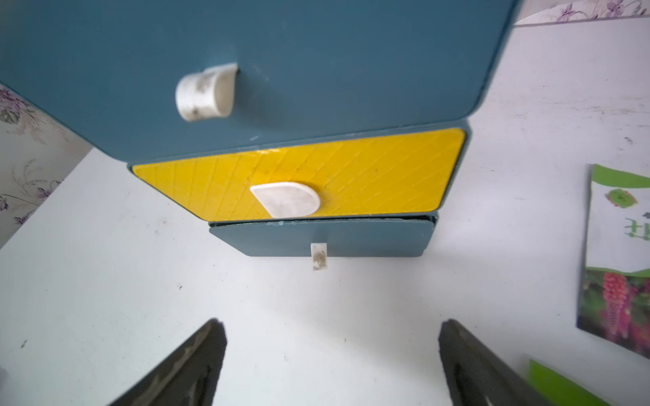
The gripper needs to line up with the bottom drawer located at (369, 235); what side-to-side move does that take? Right: 3.3 cm
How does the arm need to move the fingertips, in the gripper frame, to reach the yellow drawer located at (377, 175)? Right: 2.6 cm, up: 4.6 cm, forward: 5.2 cm
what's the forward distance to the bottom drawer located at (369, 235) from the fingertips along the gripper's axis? 8.9 cm
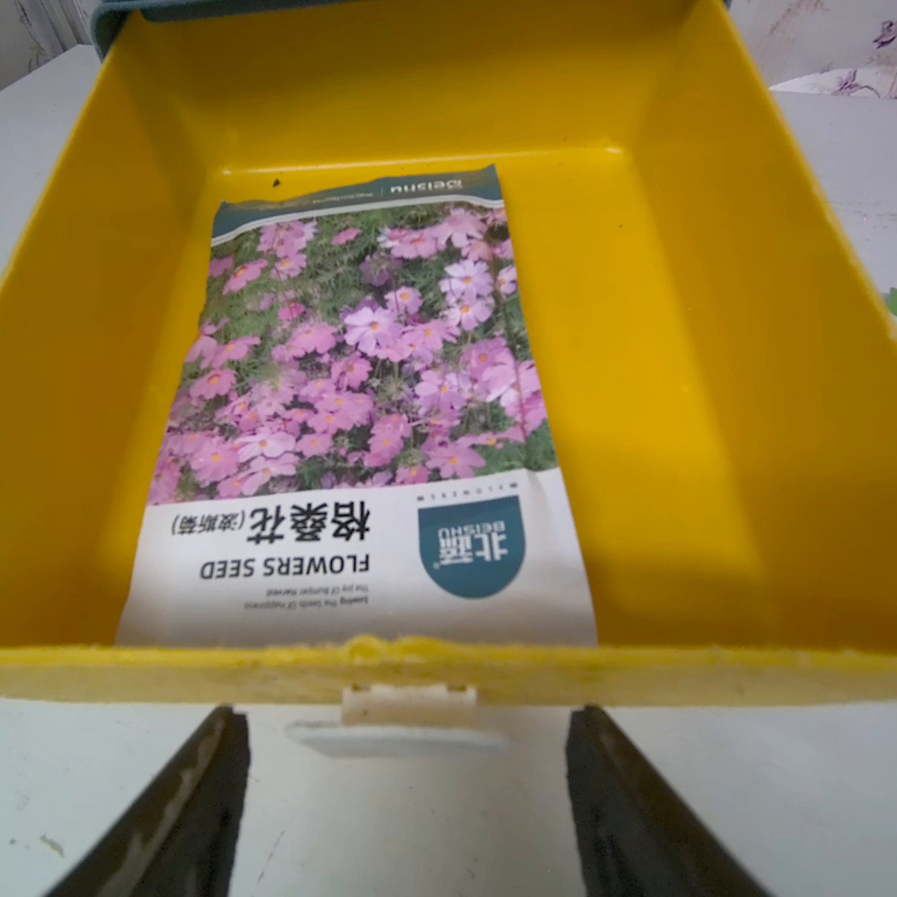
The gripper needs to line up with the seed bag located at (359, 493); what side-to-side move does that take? Left: 1.0 cm
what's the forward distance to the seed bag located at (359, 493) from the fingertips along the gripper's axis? 5.0 cm
